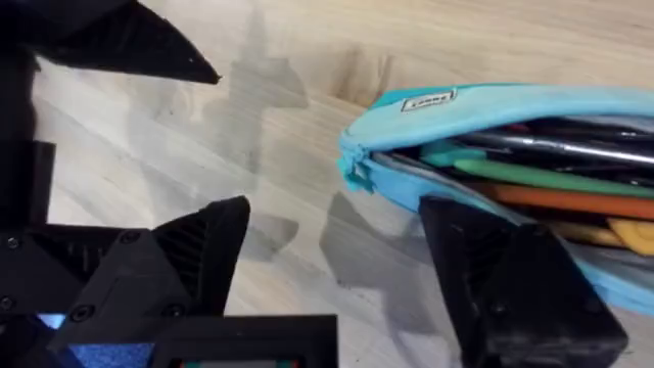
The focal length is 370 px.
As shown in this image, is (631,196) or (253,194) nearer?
(631,196)

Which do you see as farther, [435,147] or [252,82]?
[252,82]

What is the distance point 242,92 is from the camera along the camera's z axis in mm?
357

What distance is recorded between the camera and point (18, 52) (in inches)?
7.63

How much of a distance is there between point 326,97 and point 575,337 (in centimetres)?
25.8

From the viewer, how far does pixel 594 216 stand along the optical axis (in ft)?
0.687

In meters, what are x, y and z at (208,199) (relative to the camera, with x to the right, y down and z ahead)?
(-0.121, 0.021, 0.370)

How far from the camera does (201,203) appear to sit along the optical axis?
1.227 ft

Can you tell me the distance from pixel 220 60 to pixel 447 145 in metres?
0.247

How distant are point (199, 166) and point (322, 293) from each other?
17.8cm

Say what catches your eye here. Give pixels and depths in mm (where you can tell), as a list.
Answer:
- wooden table (308, 61): 326 mm
- light blue bag (491, 106)
- orange pen (582, 200): 199 mm
- green pen (552, 177): 208 mm

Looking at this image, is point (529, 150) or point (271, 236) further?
point (271, 236)

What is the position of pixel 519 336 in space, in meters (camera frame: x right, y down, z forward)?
(0.047, 0.040, 0.094)

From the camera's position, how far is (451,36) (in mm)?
274

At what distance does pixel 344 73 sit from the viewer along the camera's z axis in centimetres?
31.0

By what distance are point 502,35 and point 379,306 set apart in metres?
0.217

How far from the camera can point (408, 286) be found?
0.924 feet

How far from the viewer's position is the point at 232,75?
362 mm
